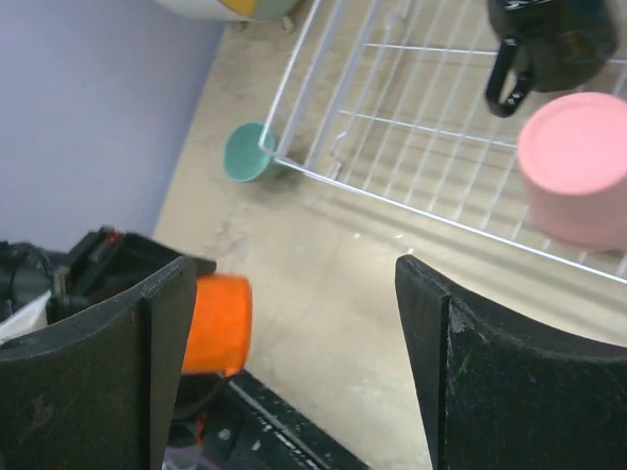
| the pink tumbler left/right from fingers | 15.5 cm to the right |
| depth of the pink tumbler | 22.7 cm |
